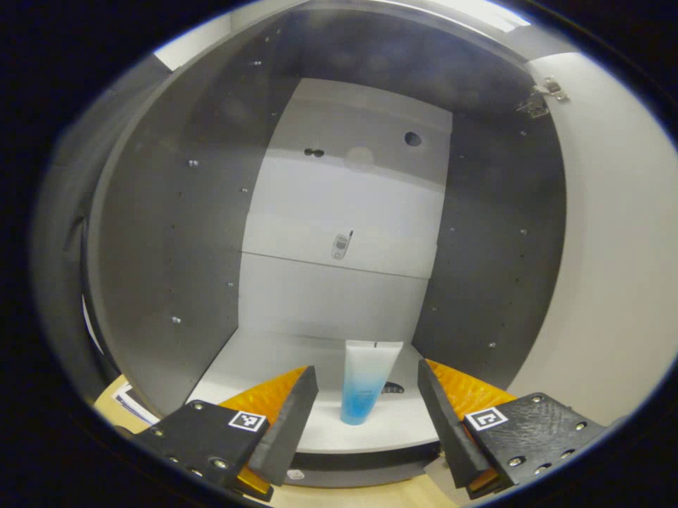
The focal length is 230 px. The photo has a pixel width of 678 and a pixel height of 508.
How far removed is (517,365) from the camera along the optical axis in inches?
5.76

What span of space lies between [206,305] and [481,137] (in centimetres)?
49.1

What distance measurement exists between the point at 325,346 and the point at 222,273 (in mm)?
220

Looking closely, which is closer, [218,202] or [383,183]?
[218,202]

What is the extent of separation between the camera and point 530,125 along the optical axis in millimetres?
160

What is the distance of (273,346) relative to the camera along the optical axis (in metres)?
0.335

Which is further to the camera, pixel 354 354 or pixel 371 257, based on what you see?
pixel 371 257

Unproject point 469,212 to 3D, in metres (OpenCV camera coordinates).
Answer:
(0.198, -0.074, 0.300)

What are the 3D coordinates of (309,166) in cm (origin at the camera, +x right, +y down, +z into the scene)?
(-5.3, -17.0, 35.8)

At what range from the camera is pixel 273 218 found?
355 millimetres

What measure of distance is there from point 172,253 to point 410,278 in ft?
1.178

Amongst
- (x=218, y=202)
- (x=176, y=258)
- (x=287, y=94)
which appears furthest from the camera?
(x=287, y=94)

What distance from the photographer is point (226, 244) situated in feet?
0.927

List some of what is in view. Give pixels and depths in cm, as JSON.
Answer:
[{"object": "cabinet", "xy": [197, 212], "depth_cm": 18.6}, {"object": "shelf", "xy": [253, 367], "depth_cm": 26.5}]

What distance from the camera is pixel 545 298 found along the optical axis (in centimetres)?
14.1

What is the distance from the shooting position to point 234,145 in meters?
0.217

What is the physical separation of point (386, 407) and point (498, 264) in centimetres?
24.6

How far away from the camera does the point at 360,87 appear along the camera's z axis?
1.173ft
